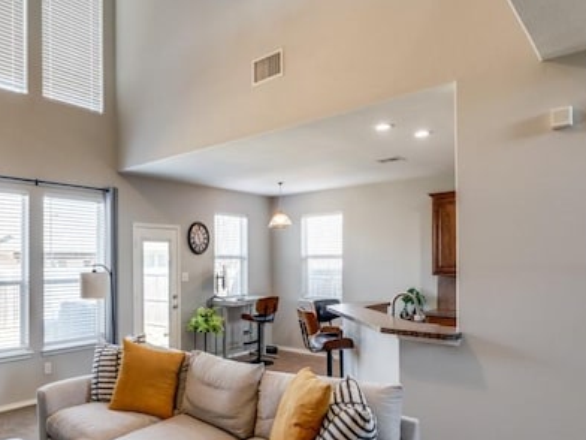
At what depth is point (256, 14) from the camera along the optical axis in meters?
4.05

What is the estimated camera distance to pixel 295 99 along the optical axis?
374 cm

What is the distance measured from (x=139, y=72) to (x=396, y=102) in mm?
3183

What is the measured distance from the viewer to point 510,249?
279 cm

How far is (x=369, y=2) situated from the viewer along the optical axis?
3.37 meters

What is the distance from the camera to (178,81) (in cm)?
465

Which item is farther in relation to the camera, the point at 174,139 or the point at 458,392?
the point at 174,139

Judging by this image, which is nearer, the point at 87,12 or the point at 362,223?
the point at 87,12

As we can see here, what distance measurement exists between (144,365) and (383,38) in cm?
275

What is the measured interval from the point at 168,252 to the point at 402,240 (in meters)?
3.17

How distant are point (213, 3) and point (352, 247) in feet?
12.4

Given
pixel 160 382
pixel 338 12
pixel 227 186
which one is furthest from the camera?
pixel 227 186

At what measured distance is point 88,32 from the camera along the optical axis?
5.24 meters

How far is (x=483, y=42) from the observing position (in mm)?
2929

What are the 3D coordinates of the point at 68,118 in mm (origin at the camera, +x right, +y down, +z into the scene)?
(-2550, -1137, 4862)

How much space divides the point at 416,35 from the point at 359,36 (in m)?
0.42

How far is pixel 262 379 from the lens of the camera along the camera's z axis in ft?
8.47

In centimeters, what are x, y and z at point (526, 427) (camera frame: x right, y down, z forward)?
(130, 118, 266)

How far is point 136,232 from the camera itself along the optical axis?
5.47m

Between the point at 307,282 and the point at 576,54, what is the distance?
507cm

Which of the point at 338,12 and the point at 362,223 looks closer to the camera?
the point at 338,12

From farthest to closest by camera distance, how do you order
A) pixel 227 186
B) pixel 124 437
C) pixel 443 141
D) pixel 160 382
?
pixel 227 186 > pixel 443 141 > pixel 160 382 > pixel 124 437

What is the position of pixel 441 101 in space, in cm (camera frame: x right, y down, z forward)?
(99, -80, 336)
